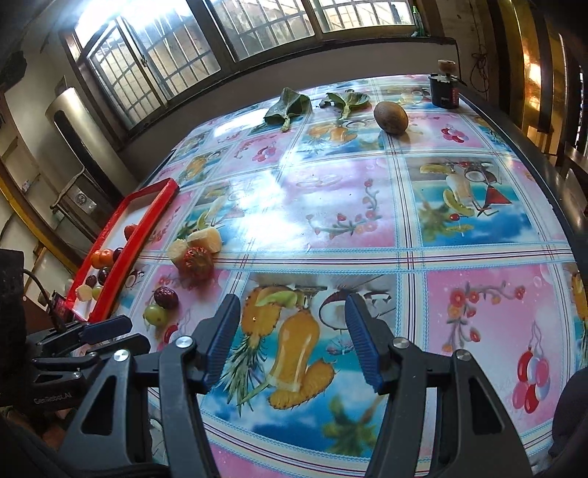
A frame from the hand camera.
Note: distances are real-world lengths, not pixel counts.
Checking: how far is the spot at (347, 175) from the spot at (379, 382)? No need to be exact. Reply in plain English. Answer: About 21 centimetres apart.
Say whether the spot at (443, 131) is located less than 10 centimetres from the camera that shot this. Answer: no
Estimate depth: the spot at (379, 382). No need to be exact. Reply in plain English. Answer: The spot at (379, 382) sits about 6 centimetres away.
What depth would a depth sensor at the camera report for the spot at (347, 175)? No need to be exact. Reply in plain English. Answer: It's roughly 23 centimetres from the lens.
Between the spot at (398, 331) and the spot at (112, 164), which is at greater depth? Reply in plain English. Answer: The spot at (112, 164) is the farther one.
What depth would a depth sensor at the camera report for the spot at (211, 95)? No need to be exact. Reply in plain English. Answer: Roughly 116 centimetres from the viewpoint.
